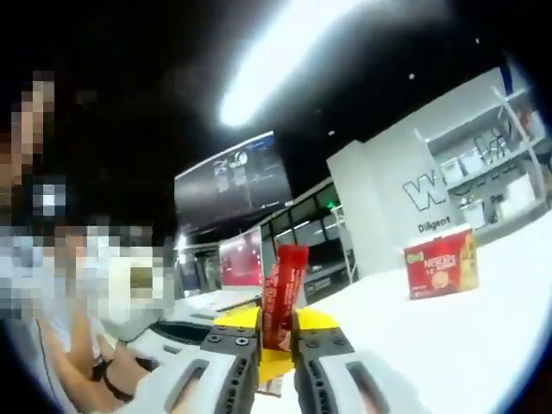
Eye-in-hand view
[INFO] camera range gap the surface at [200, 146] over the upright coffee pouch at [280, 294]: 2.06 m
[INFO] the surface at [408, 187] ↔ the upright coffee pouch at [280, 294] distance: 2.87 m
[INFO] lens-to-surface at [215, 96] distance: 1.50 m
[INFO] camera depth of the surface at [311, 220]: 4.29 m
